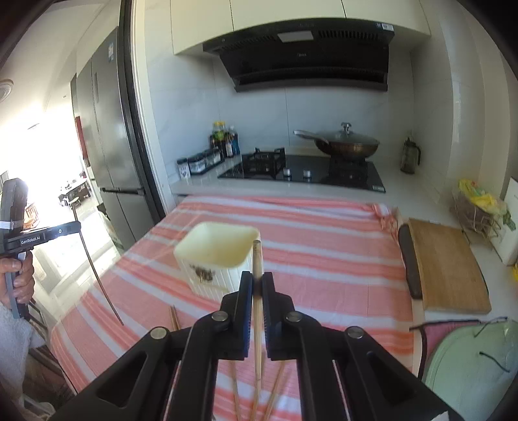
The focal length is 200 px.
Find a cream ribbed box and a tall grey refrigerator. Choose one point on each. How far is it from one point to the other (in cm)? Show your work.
Cream ribbed box: at (220, 256), depth ≈ 47.1 cm
Tall grey refrigerator: at (104, 136), depth ≈ 91.4 cm
Gap across the image ≈ 110.0 cm
Depth gap = 91.4 - 47.1 = 44.3 cm
Distance = √(gap across the image² + depth gap²) = √(110.0² + 44.3²) = 118.6 cm
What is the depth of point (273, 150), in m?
1.233
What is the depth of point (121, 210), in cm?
126.1
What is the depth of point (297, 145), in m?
1.153
